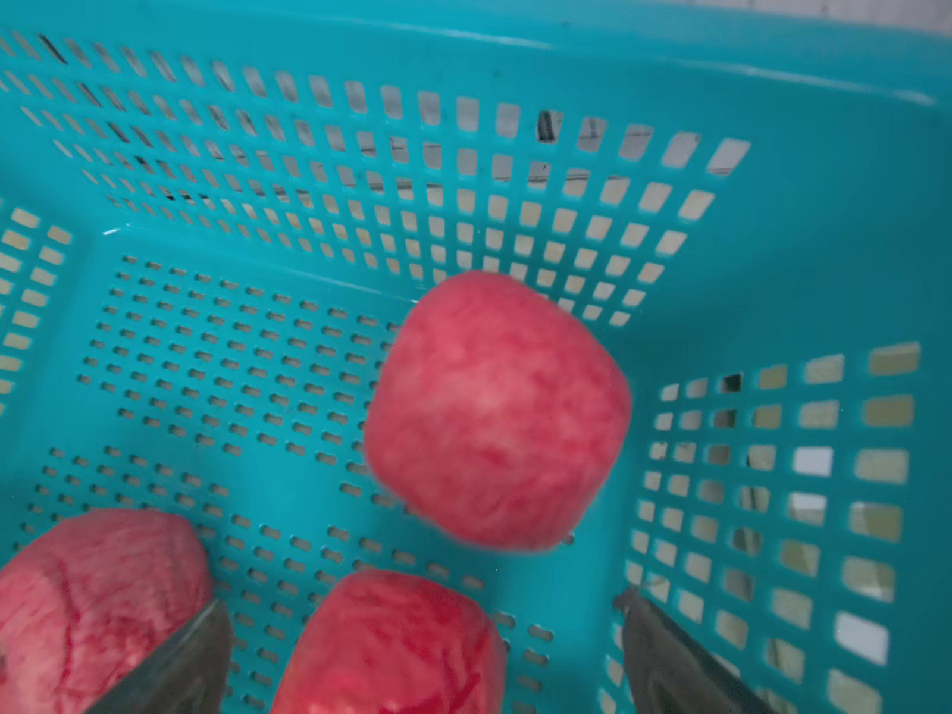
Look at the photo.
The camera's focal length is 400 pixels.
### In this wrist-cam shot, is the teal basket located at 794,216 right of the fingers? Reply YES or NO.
YES

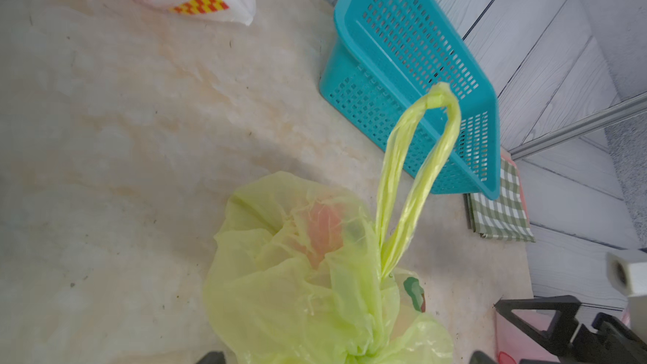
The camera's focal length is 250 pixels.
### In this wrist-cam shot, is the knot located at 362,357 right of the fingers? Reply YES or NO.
YES

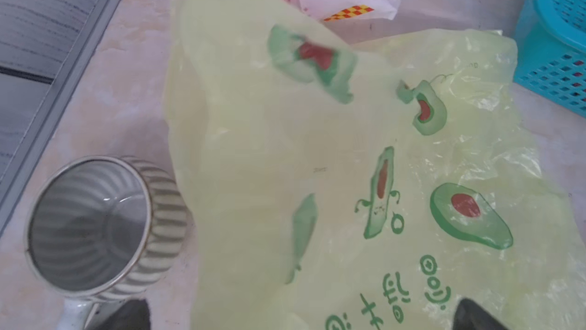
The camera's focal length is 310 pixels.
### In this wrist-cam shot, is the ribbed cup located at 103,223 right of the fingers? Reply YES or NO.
NO

